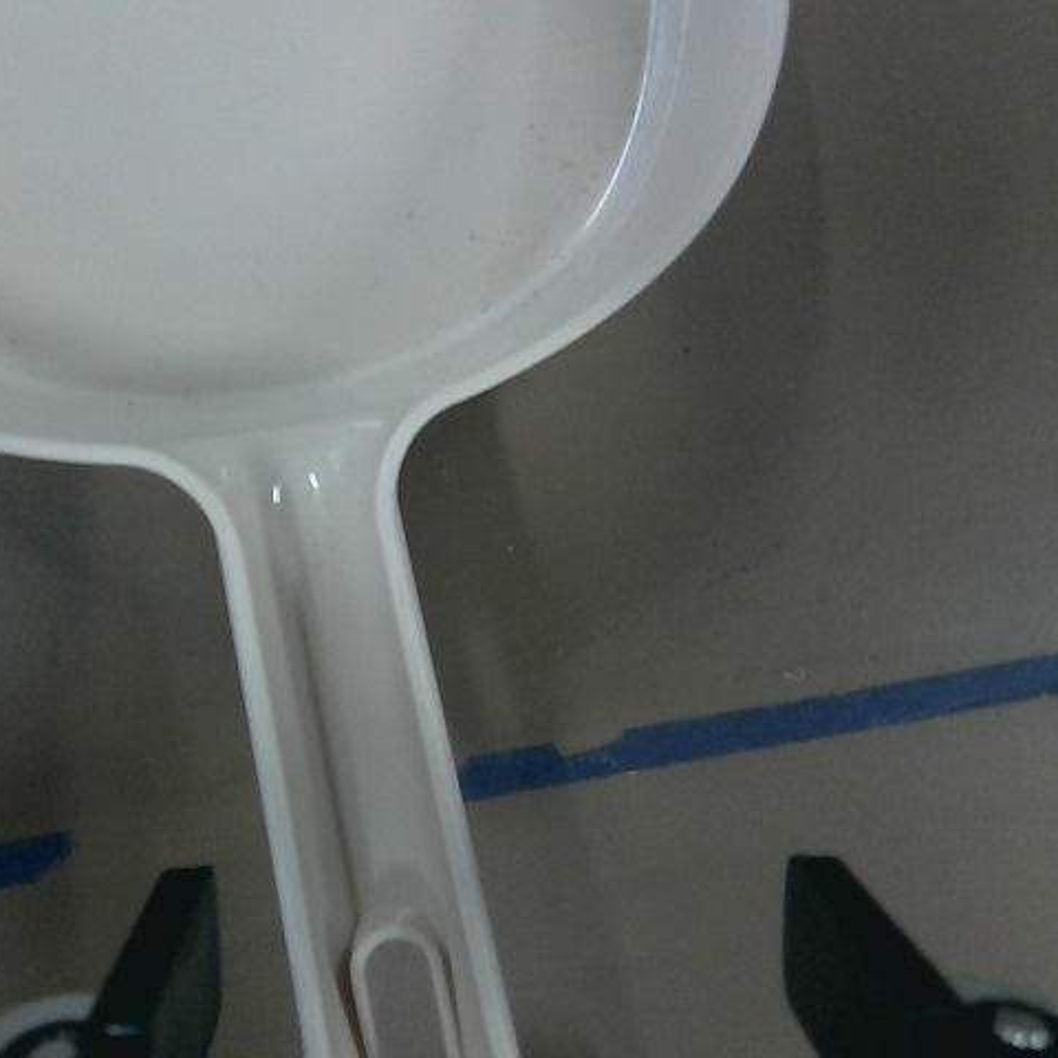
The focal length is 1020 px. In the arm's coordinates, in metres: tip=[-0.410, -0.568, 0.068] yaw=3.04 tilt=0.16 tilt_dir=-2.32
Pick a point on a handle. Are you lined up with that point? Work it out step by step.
Handle: at (342, 726)
Going straight down, the gripper lands at: (492, 893)
Gap right in the picture ~ -0.023 m
Gap up in the picture ~ 0.028 m
Picture right, in the arm's axes = (cos(yaw), sin(yaw)) = (cos(3.04), sin(3.04)) = (-0.995, 0.101)
Picture up, in the arm's axes = (-sin(yaw), cos(yaw)) = (-0.101, -0.995)
Move = gap right * picture right + gap up * picture up = -0.023 * (-0.995, 0.101) + 0.028 * (-0.101, -0.995) = (0.020, -0.030) m
Goal = tip + move = (-0.410, -0.568) + (0.020, -0.030) = (-0.390, -0.598) m
Distance to move = sqrt(0.020**2 + (-0.030)**2) = 0.036 m
Lined up (within 0.02 m)? 0.036 >= 0.02, so no
